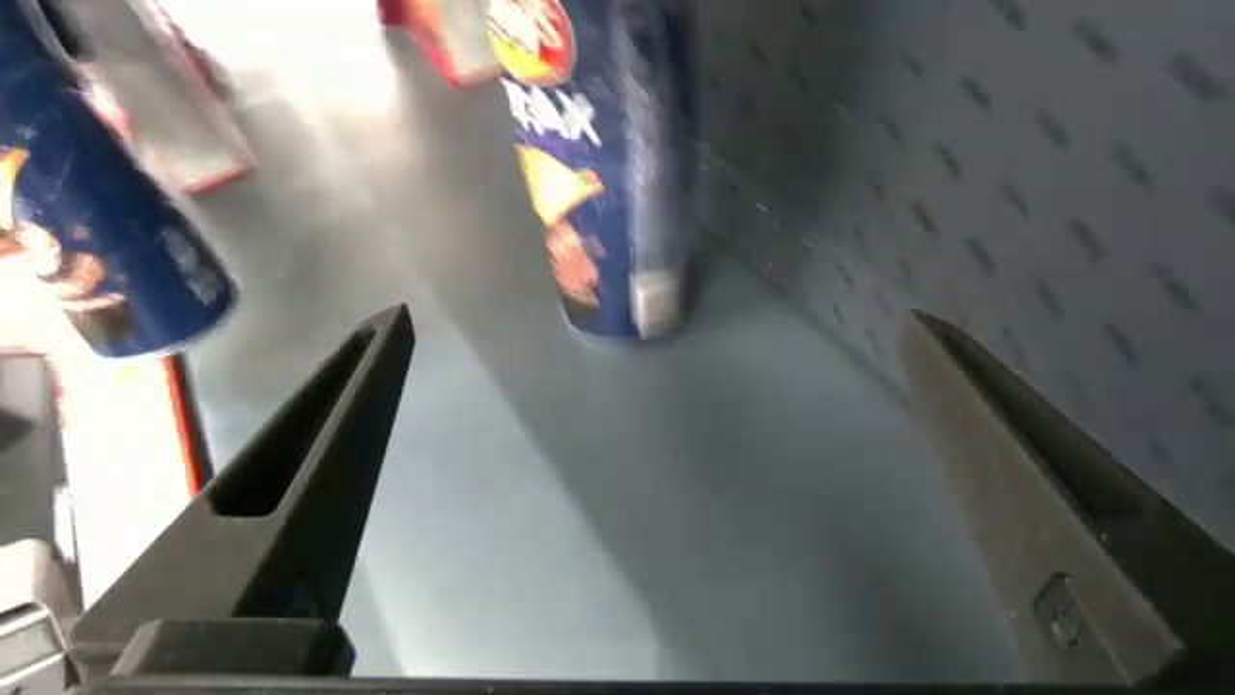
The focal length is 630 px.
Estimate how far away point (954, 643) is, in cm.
24.6
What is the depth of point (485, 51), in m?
0.488
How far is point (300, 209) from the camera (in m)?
0.433
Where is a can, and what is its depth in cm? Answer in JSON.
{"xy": [593, 55], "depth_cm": 21.2}
